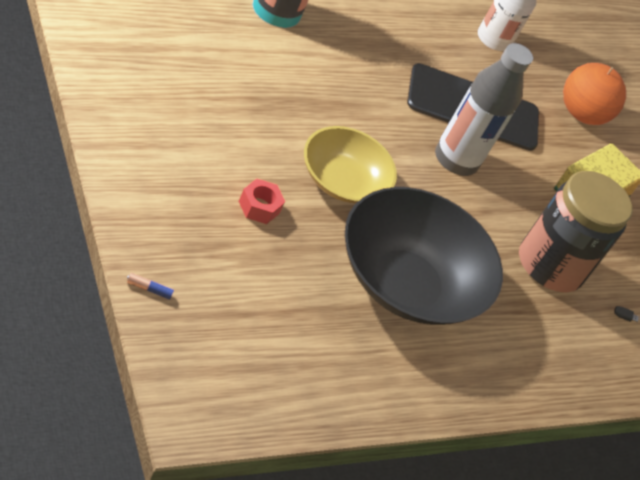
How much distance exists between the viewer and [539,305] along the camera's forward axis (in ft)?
4.902

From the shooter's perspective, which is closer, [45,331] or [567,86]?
[567,86]

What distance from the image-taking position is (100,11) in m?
1.554

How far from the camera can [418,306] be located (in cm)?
143.2

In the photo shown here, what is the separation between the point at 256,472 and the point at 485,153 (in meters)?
0.475

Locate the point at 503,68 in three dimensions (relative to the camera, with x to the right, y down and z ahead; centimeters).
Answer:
(19.1, -17.9, 148.2)

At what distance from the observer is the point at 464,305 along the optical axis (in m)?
1.434

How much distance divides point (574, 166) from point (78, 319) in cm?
82.5

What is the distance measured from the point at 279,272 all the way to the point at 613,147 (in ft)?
1.514

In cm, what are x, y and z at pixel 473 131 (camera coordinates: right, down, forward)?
(16.5, -11.7, 152.9)

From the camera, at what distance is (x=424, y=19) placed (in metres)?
1.732

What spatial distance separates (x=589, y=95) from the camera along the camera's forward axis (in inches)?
65.32

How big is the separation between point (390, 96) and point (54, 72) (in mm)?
385

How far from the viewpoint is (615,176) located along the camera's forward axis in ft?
5.257

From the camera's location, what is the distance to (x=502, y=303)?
147.8cm

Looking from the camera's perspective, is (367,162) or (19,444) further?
(19,444)

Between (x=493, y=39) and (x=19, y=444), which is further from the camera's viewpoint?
(x=19, y=444)
